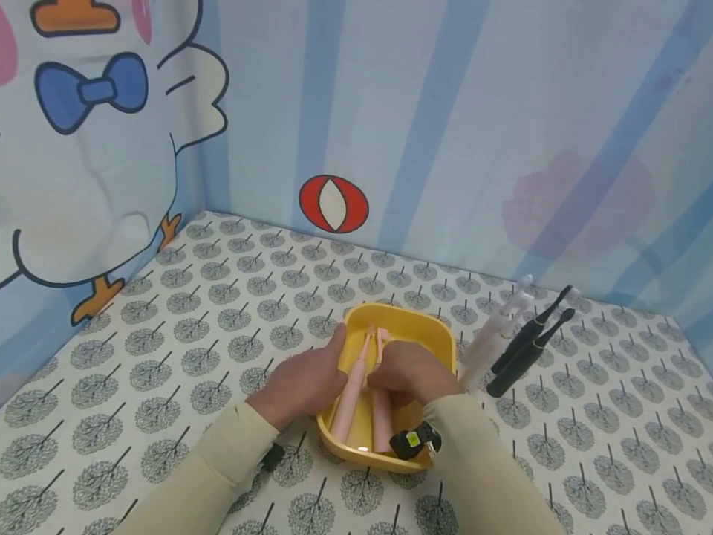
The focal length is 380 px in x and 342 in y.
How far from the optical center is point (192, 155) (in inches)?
27.90

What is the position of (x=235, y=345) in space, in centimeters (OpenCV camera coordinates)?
(-17.6, 12.6, 55.8)

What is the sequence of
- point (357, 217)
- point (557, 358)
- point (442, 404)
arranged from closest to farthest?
point (442, 404), point (557, 358), point (357, 217)

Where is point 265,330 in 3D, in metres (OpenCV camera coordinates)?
(-0.140, 0.107, 0.588)

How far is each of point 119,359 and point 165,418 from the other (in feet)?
0.388

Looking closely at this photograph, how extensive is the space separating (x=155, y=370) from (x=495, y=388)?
0.479 metres

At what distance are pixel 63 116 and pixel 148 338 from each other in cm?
31.9

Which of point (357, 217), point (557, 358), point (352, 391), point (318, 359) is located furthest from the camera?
point (357, 217)

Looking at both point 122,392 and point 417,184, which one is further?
point 417,184

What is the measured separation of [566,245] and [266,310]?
561 mm

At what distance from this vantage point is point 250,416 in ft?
1.247

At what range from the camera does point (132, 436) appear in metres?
0.439

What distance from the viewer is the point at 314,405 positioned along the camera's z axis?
1.355 feet

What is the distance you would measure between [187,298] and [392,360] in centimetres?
35.6

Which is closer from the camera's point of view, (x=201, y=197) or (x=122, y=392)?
(x=122, y=392)

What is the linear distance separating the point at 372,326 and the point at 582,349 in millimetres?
383

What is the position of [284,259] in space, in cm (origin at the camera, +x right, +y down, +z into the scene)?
(-13.6, -1.8, 72.2)

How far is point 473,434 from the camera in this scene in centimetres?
36.2

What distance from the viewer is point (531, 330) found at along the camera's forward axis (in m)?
0.554

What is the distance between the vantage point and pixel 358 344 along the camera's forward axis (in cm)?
59.0

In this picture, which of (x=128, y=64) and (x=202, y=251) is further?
(x=202, y=251)

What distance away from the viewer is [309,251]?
750mm

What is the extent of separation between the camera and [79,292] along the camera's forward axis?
0.514 meters
